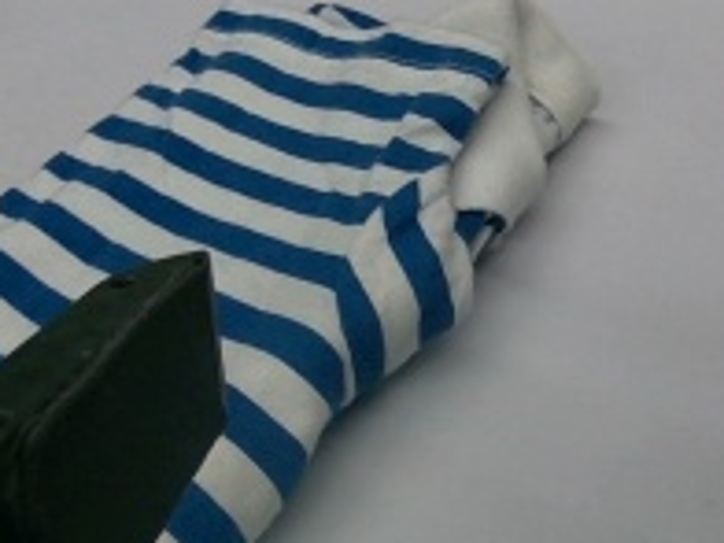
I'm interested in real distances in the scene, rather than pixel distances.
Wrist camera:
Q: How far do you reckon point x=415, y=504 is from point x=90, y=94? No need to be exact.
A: 0.22 m
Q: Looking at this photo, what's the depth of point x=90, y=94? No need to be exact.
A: 0.31 m
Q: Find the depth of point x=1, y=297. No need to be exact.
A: 0.22 m
